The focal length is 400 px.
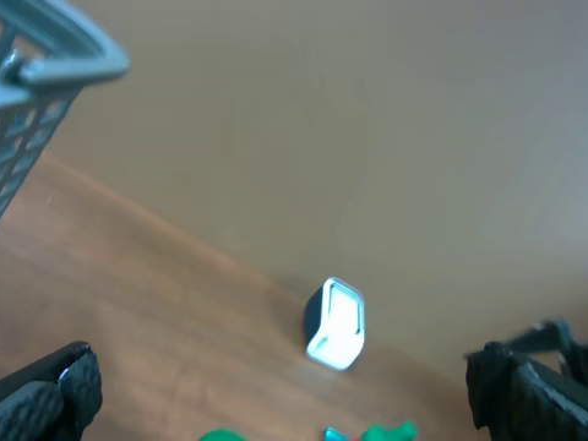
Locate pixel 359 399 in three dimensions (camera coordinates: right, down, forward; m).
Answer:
(0.105, 0.288, 0.636)

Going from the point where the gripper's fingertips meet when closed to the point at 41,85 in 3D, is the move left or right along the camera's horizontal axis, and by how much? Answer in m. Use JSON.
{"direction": "left", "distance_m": 0.120}

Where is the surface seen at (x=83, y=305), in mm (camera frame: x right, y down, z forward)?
(-242, 98, 453)

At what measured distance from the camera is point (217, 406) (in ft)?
1.505

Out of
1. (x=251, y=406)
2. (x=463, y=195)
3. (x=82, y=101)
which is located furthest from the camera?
(x=463, y=195)

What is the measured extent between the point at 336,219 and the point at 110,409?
17.91 inches

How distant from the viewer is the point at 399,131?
643 millimetres

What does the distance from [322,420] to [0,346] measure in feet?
1.299

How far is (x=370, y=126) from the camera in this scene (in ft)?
2.094

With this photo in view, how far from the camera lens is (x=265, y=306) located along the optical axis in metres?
0.680

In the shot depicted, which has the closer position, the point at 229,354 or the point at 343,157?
the point at 229,354

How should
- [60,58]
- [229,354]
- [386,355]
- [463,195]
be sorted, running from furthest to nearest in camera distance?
[386,355]
[463,195]
[229,354]
[60,58]

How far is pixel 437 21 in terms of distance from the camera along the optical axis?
1.882 feet

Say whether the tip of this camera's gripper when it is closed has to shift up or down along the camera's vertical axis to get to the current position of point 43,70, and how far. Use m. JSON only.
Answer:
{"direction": "up", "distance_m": 0.107}

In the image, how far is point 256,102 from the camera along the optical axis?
2.025ft

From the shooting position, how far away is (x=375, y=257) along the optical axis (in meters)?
0.747

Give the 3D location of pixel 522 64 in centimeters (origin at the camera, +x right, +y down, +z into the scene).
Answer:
(34.7, -23.7, 60.3)

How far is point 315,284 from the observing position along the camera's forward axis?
0.771m

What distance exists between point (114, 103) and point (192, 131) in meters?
0.125

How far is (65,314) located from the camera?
43.0 cm

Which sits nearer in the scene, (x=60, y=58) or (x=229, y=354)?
(x=60, y=58)

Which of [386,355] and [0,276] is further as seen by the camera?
[386,355]

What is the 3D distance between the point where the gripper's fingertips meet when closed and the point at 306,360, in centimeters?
56.9

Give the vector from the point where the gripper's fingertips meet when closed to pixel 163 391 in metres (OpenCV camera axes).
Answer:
(-0.140, 0.153, 0.335)

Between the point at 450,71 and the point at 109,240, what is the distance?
1.855ft

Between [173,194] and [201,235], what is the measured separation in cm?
9.1
